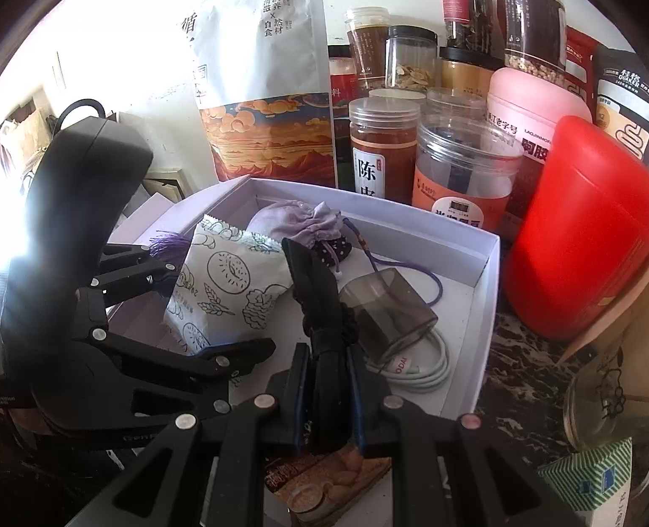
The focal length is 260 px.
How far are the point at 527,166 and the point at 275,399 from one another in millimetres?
236

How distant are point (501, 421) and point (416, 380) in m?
0.073

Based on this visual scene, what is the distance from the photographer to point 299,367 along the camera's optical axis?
0.313 ft

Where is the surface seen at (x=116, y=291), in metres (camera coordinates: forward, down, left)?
(0.114, 0.013, 0.121)

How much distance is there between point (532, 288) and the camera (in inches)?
5.62

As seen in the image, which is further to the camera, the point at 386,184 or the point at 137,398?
the point at 386,184

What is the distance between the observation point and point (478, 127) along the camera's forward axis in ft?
0.538

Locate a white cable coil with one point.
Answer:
(429, 363)

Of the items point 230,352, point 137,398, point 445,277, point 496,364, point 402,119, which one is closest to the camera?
point 137,398

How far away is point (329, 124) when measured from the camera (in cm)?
19.4

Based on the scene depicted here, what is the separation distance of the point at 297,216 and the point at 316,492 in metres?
0.168

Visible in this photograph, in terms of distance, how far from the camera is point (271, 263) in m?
0.146

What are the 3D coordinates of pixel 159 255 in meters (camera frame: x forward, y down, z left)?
(0.173, -0.008, 0.128)

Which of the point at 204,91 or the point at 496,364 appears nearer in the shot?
the point at 496,364

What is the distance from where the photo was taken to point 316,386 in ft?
0.301

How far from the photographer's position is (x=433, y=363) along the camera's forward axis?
14.2 centimetres

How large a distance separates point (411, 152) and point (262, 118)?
128 millimetres

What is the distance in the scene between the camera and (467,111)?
0.177 metres
